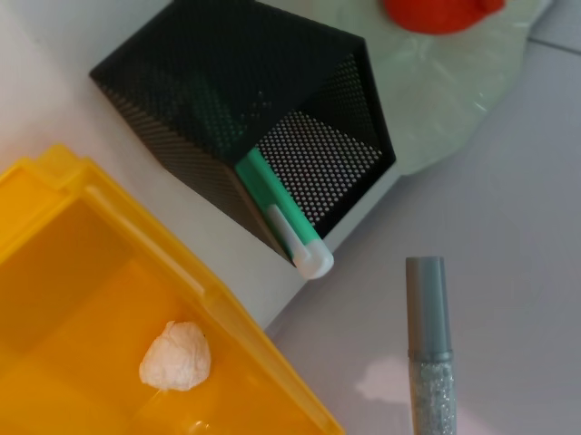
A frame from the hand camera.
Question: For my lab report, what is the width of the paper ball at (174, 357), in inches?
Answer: 1.6 inches

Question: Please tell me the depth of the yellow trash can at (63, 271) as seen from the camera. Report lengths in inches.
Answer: 11.3 inches

